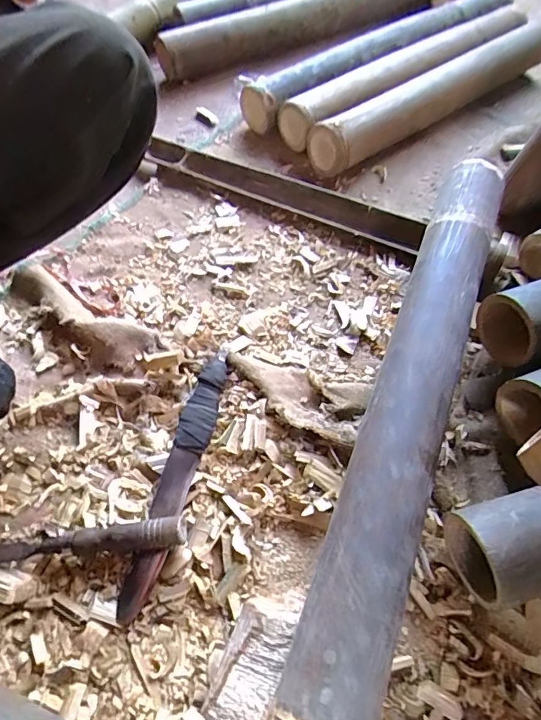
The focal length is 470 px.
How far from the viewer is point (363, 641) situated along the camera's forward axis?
290 millimetres

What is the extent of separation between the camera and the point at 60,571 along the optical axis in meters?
0.42

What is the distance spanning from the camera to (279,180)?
0.66 metres

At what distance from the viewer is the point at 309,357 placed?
0.54m

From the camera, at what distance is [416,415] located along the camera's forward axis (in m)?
0.37

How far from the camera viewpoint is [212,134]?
0.77 meters

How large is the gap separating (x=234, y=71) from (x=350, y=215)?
411 millimetres

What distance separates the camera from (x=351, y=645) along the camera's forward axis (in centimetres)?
28.9

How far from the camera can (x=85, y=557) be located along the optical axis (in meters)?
0.42

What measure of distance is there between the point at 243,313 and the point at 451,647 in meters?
0.39

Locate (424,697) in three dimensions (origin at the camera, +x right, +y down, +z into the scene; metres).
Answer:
(0.122, 0.267, 0.368)

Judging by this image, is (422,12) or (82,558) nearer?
(82,558)

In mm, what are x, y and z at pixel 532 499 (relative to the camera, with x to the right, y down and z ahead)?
(212, 114, 384)

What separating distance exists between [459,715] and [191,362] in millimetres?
392

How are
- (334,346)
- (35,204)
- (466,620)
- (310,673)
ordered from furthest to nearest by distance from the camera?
(334,346), (466,620), (35,204), (310,673)

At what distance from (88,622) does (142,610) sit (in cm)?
4.6

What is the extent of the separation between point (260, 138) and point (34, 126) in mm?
505

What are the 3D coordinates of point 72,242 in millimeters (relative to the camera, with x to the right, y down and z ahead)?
(-267, -158, 632)

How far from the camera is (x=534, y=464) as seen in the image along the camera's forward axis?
309 mm

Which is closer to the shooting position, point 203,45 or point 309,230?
point 309,230

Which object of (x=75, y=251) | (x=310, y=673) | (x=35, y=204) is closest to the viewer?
(x=310, y=673)

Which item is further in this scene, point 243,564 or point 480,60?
point 480,60

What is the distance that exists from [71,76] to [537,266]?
0.53 metres
